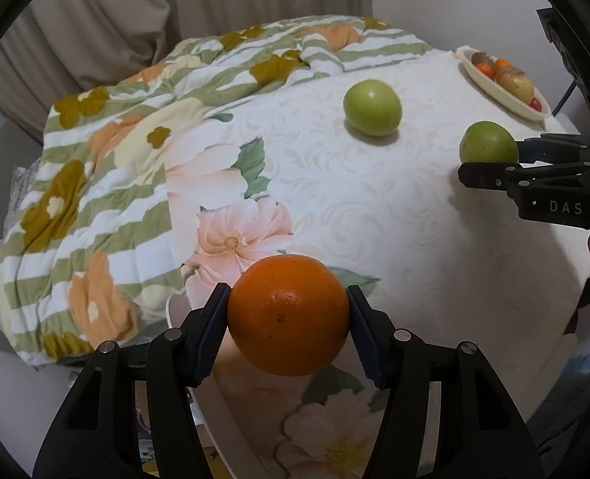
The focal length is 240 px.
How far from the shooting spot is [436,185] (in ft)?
0.585

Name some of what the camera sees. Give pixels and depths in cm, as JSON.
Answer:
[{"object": "orange", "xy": [288, 314], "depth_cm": 9.1}]

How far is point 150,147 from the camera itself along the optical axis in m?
0.479

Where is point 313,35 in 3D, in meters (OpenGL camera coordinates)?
(0.071, 0.698, -0.594)

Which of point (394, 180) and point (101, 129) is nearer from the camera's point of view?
point (394, 180)

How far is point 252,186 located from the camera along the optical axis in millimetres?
195

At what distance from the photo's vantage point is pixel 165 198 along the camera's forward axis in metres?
0.435

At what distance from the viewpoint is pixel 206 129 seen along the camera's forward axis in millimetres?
234

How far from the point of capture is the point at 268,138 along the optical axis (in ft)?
0.711

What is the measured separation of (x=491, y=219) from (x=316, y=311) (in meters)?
0.185

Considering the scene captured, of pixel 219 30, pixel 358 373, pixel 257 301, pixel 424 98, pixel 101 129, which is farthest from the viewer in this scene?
pixel 219 30

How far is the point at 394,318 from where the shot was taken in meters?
0.143

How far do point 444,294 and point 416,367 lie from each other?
109 mm

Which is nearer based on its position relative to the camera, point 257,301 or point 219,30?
point 257,301

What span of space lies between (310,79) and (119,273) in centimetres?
58.3

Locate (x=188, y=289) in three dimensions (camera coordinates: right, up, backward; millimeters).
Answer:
(-77, -37, -157)

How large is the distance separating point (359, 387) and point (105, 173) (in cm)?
69.3

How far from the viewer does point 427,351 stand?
6.6 cm
